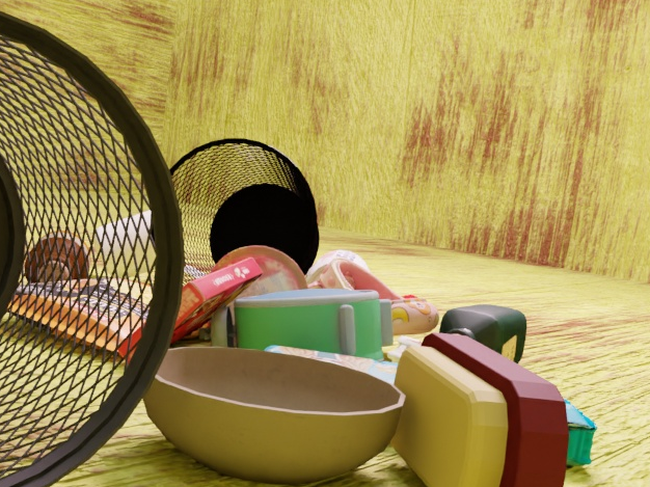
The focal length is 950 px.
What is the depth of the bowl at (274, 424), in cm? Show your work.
Opposite edges: (145, 396), (393, 437)
Actual size ~ 14.5 cm
Apparent size = sqrt((393 - 145)**2 + (437 - 396)**2) = 251 px
Distance = focal length * actual size / apparent size = 950 * 14.5 / 251 = 54.9 cm
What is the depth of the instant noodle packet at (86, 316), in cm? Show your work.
Opposite edges: (19, 285), (143, 325)
Actual size ~ 12.1 cm
Apparent size = sqrt((143 - 19)**2 + (325 - 285)**2) = 130 px
Distance = focal length * actual size / apparent size = 950 * 12.1 / 130 = 88.4 cm
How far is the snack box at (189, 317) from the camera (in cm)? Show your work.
Opposite edges: (129, 356), (246, 258)
Actual size ~ 12.8 cm
Apparent size = sqrt((246 - 129)**2 + (356 - 258)**2) = 153 px
Distance = focal length * actual size / apparent size = 950 * 12.8 / 153 = 79.5 cm
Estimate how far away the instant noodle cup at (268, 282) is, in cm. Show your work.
Opposite edges: (210, 338), (298, 265)
Actual size ~ 11.0 cm
Apparent size = sqrt((298 - 210)**2 + (338 - 265)**2) = 114 px
Distance = focal length * actual size / apparent size = 950 * 11.0 / 114 = 91.7 cm
